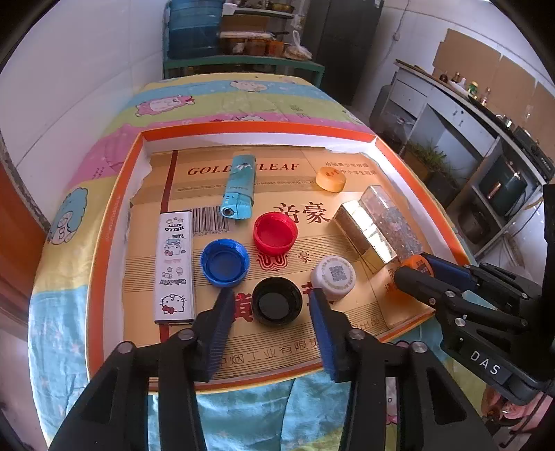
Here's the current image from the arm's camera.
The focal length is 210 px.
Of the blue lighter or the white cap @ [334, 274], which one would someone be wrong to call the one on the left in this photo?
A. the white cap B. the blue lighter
A
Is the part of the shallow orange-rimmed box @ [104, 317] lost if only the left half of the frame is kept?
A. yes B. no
B
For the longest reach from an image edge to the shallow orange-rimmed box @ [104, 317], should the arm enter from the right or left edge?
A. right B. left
A
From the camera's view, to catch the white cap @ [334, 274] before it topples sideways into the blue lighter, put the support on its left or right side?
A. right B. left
B
